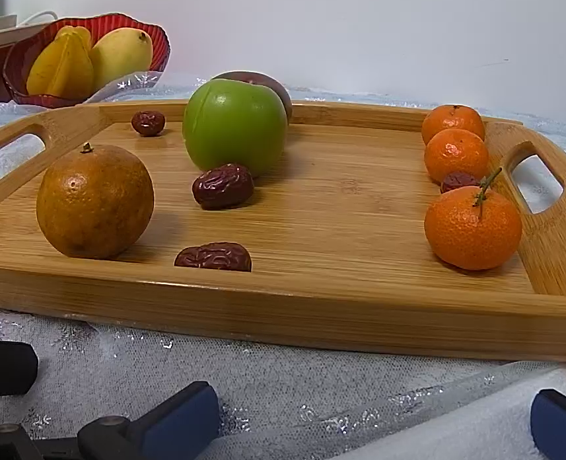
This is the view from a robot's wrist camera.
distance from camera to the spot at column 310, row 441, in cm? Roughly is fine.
14 cm
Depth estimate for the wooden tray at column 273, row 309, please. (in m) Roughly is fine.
0.16 m
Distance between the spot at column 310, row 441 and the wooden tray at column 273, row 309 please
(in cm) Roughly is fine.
4 cm
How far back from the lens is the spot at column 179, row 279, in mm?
163 mm
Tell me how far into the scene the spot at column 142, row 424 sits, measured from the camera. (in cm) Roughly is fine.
10 cm
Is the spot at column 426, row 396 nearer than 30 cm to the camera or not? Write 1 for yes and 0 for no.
1
